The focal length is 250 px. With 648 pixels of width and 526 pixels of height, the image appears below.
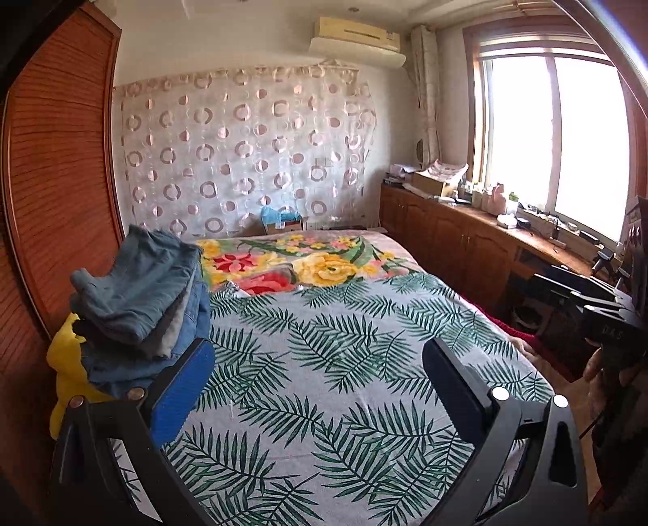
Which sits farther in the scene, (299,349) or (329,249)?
(329,249)

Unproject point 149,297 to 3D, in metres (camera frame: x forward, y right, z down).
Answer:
(0.287, -0.230, 0.033)

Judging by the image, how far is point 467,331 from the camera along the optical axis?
0.430 meters

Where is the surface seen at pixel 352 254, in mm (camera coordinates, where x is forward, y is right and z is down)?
(1388, 192, -103)

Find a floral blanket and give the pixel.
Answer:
(316,259)

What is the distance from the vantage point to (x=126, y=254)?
0.328 m

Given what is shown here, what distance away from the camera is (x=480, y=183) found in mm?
1687

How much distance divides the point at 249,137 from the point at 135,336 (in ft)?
6.689

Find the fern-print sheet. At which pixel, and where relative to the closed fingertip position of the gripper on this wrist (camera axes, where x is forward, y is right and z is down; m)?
(344,364), offset (0.244, 0.043, 0.110)

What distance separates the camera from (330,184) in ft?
7.245

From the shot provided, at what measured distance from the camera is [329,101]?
1.843 m

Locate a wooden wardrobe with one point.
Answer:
[57, 170]

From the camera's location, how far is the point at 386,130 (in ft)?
6.848

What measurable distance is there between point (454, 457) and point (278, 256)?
3.963ft

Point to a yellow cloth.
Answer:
(65, 364)

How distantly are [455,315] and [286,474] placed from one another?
44.4 centimetres

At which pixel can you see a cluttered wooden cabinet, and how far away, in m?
(466, 227), 1.480 m

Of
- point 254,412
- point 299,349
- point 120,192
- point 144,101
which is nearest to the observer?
point 254,412

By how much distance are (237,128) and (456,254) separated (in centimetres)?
198.2

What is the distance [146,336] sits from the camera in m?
0.245

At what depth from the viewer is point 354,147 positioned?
2095 millimetres

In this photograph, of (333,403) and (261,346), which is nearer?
(333,403)
